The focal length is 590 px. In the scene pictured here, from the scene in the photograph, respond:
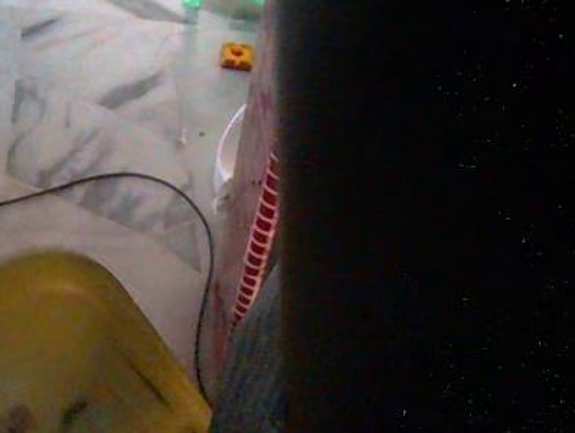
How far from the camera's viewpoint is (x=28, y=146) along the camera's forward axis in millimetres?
1040

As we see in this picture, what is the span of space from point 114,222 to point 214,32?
22.20 inches

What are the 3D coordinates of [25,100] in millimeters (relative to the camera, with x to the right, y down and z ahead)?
(-479, -215, 1105)

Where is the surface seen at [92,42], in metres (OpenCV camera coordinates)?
(-0.404, -0.364, 1.237)

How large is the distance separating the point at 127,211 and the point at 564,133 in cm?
97.0

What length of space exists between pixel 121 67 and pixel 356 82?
121.6 cm

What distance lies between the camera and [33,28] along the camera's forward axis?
123.7 centimetres

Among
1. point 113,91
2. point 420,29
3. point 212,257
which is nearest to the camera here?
point 420,29

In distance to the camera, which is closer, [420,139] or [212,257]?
[420,139]

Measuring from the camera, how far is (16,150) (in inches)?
40.54

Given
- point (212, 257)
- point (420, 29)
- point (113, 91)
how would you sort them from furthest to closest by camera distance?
point (113, 91) → point (212, 257) → point (420, 29)

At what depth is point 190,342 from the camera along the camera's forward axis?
0.869 meters

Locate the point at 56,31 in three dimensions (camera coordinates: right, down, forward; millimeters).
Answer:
(-480, -389, 1242)

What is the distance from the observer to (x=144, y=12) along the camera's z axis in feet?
4.364

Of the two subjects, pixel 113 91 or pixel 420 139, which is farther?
pixel 113 91

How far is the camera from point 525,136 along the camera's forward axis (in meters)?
0.066

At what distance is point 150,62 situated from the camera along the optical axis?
122.3 centimetres

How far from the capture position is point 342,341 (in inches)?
3.41

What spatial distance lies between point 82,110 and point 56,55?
171 millimetres

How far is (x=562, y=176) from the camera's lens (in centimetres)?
6.6

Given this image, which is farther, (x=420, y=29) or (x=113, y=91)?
(x=113, y=91)

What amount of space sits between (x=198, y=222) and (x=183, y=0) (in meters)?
0.659
